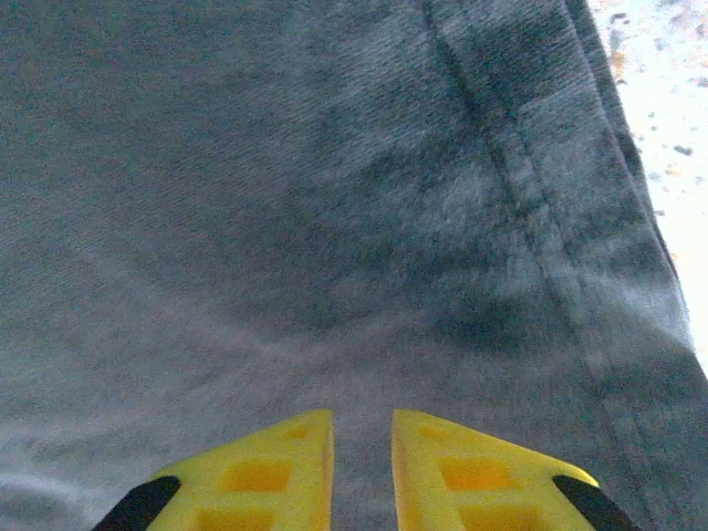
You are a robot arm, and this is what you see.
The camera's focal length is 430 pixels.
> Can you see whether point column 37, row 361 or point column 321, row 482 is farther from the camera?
Point column 37, row 361
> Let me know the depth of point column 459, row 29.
85 mm
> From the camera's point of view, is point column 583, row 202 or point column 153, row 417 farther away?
Point column 153, row 417
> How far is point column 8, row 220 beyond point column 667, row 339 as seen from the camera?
28 mm
